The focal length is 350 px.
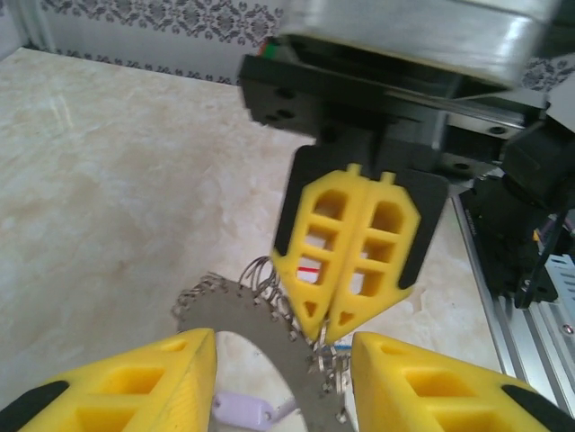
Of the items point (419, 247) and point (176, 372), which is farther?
point (419, 247)

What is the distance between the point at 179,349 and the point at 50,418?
2.9 cm

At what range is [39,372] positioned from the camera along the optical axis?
26.5 centimetres

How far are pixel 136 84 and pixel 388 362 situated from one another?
1.993ft

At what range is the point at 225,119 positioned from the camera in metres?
0.527

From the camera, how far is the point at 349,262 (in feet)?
0.391

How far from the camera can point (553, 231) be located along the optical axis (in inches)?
14.40

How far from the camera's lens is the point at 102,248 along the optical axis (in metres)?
0.346

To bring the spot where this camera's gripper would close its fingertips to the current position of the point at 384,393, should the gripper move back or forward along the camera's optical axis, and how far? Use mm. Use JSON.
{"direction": "back", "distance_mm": 27}

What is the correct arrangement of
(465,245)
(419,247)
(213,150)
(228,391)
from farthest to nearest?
(213,150) > (465,245) > (228,391) > (419,247)

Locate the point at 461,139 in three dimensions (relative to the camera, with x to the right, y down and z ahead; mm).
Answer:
(69, -31, 135)

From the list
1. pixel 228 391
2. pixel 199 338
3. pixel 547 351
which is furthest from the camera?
pixel 547 351

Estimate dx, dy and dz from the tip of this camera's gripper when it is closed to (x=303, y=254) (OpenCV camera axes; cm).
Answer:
(0.7, -2.2, 2.7)

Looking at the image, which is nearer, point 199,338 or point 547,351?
point 199,338

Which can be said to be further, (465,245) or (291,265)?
(465,245)

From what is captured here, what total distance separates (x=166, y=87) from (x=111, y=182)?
0.761ft

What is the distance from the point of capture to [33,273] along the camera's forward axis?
1.049ft

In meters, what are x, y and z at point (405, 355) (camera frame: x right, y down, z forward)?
(0.027, 0.029, 0.076)

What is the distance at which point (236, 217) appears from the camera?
15.60 inches

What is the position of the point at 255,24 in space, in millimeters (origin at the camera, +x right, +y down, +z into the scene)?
(-44, -331, 599)

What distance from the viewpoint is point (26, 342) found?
0.914 feet

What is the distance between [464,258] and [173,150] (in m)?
0.378

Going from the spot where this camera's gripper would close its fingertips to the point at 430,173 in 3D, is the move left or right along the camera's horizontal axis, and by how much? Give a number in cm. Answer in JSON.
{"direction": "right", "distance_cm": 4.7}

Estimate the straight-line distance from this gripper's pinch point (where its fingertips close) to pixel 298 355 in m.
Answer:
0.046

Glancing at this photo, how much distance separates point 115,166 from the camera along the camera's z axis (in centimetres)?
42.8

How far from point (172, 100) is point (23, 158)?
0.717 ft
